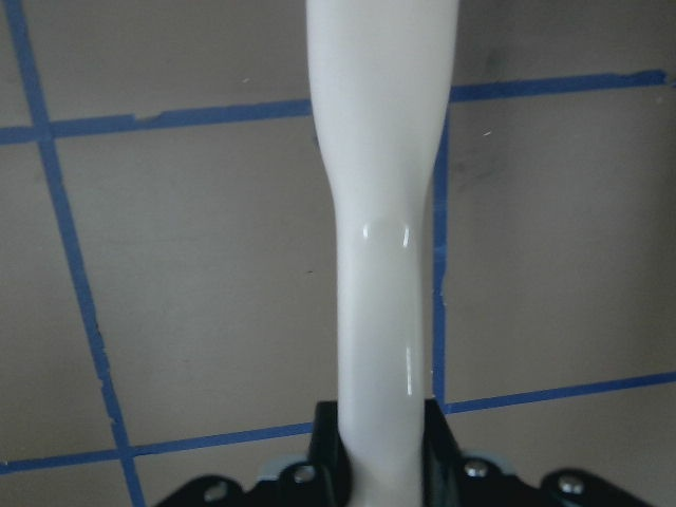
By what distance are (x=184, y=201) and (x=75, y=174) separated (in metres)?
0.07

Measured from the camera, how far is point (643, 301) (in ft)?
1.25

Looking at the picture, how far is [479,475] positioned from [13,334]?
1.140ft

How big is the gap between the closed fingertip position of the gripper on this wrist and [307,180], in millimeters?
198

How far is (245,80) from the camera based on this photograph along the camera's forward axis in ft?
0.98

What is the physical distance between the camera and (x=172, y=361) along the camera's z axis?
1.177ft

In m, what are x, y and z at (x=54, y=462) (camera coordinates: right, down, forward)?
(-0.226, 0.165, 0.378)

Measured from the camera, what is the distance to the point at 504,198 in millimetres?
341

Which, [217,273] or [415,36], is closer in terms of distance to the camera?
[415,36]

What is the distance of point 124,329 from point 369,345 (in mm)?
270

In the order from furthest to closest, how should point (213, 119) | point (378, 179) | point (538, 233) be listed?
point (538, 233)
point (213, 119)
point (378, 179)

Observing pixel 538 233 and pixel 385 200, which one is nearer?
pixel 385 200

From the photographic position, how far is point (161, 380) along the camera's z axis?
36.3 centimetres

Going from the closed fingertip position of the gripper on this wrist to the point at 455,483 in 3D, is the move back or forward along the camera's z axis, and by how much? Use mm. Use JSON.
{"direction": "back", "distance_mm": 50}

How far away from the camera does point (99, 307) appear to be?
339 millimetres

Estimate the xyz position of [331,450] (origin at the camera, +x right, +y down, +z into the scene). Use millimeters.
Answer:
(-3, 52, 127)

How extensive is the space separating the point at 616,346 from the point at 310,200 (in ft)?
0.90

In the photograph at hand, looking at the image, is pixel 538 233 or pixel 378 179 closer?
pixel 378 179

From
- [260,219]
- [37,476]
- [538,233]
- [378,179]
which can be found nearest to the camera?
[378,179]

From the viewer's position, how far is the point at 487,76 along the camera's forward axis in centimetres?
31.2

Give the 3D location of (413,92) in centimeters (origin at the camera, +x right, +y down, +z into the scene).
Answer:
(1.9, -4.3, 13.2)

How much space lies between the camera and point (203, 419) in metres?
0.38

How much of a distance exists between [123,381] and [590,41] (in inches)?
15.69

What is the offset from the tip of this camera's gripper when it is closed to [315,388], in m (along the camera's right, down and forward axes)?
(-0.033, 0.047, 0.219)

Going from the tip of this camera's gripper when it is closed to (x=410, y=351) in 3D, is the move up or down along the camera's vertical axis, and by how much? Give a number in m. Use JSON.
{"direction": "up", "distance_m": 0.032}

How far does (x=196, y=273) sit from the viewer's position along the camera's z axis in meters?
0.34

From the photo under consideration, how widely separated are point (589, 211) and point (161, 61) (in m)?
0.30
